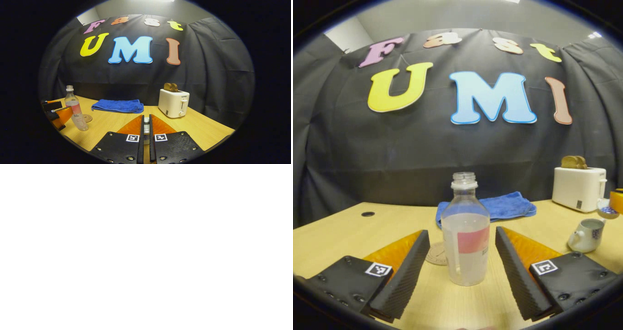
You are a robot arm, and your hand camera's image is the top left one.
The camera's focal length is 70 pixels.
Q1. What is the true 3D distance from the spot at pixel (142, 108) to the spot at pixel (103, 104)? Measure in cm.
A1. About 28.4cm.

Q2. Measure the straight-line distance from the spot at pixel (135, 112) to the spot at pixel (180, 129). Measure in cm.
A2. About 28.8cm.

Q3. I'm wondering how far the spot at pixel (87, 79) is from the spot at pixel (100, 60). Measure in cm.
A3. About 23.2cm.

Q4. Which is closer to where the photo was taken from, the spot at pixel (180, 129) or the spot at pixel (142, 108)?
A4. The spot at pixel (180, 129).

